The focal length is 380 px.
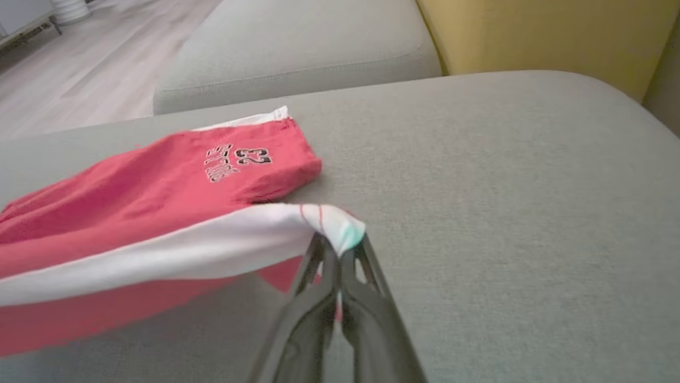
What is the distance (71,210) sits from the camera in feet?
0.988

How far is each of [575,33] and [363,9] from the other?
0.422m

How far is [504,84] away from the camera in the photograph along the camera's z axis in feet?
1.524

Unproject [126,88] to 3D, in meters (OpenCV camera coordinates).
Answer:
(-0.971, -0.467, 1.695)

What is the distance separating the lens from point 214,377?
238mm

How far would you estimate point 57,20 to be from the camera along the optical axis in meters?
2.836

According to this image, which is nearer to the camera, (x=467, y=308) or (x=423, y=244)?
(x=467, y=308)

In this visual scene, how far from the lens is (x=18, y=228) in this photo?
28.3 cm

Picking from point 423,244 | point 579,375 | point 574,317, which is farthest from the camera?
point 423,244

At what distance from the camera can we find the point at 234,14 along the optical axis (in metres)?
0.918

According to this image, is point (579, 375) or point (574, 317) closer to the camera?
point (579, 375)

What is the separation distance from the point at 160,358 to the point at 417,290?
18.5 centimetres

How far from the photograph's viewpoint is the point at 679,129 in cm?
58.5

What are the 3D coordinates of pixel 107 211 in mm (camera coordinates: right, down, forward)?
(-197, 17, 312)

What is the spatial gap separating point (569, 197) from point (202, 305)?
0.302m

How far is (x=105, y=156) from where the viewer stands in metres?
0.451

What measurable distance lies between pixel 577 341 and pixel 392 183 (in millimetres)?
181
